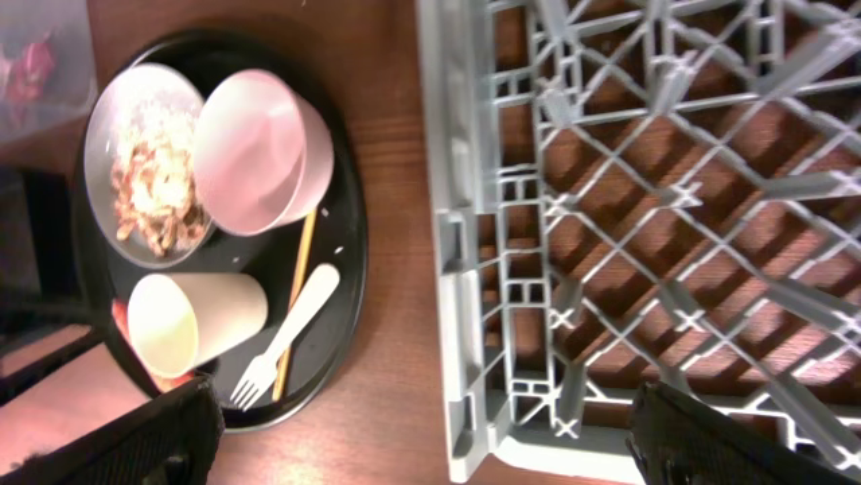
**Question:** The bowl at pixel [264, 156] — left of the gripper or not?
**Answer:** Yes.

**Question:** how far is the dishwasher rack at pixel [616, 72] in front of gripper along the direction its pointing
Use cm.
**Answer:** 20.5cm.

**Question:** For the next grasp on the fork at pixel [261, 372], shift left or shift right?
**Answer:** Left.

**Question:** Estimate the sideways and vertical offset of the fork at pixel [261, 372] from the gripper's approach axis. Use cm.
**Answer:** Left: 14.8cm, down: 19.6cm.

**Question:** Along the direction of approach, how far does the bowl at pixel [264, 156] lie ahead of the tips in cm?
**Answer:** 29.6cm.

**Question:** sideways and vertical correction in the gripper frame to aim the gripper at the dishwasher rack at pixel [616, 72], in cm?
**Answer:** Right: 11.1cm, up: 5.6cm.

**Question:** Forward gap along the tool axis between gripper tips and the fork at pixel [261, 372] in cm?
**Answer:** 23.1cm.

